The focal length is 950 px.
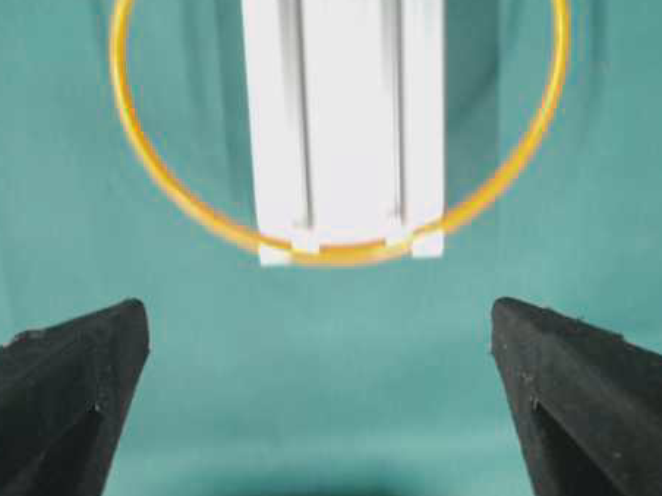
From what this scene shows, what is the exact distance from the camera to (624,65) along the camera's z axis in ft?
1.055

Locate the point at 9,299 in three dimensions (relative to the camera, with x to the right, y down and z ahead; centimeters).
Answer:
(-11.4, 1.8, 33.7)

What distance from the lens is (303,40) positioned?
0.286 m

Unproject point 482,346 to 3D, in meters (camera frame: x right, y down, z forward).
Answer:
(0.058, 0.037, 0.362)

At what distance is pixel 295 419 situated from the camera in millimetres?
368

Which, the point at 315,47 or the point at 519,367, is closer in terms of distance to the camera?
the point at 519,367

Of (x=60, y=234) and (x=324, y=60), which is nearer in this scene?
(x=324, y=60)

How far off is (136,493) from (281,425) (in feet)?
0.215

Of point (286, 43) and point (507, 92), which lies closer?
point (286, 43)

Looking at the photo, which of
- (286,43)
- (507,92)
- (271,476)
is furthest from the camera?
(271,476)

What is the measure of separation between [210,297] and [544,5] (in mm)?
152

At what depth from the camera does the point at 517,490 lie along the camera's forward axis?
15.38 inches

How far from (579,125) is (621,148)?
0.018 meters

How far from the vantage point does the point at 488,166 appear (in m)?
0.331

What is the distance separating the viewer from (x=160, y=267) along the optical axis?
337 millimetres

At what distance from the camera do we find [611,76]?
32.3 cm

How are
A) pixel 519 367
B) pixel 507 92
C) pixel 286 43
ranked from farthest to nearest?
1. pixel 507 92
2. pixel 286 43
3. pixel 519 367

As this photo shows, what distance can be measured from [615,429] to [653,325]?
0.275 m

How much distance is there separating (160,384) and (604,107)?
188 millimetres

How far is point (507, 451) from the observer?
0.382 meters

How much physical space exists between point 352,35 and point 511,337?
163 mm

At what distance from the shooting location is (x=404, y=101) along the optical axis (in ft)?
0.964

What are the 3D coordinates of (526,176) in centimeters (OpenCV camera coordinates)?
(6.8, -2.5, 33.4)
